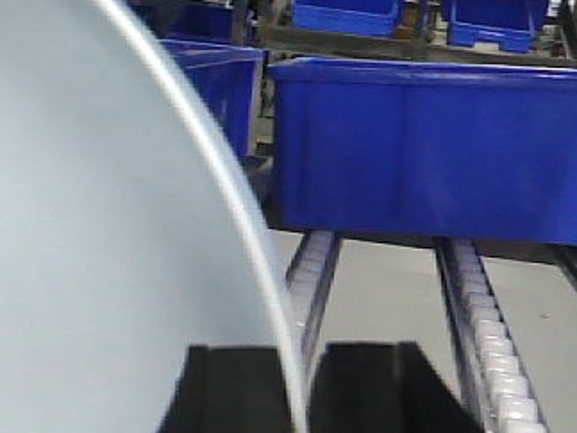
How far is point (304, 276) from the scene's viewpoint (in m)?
0.787

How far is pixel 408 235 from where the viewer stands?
93.9 cm

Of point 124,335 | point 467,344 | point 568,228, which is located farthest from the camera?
point 568,228

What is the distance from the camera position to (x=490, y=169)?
2.946 ft

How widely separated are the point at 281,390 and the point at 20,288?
0.071 m

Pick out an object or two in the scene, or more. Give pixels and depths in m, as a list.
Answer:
- blue bin (502, 176): 0.899 m

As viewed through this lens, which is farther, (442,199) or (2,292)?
(442,199)

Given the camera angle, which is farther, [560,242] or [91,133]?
[560,242]

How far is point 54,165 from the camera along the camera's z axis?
14.9 cm

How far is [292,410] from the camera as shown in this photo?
0.329 ft

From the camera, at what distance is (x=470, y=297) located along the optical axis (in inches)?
29.92

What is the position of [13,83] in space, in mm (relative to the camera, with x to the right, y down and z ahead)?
(-45, -22, 146)

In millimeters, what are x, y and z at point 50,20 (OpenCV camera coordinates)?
(-38, -31, 139)

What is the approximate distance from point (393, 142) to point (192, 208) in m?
0.780

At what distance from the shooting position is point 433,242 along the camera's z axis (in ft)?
3.093

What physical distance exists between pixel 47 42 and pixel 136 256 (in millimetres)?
38

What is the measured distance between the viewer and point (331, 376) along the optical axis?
107 mm

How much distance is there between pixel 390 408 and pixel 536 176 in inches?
32.64
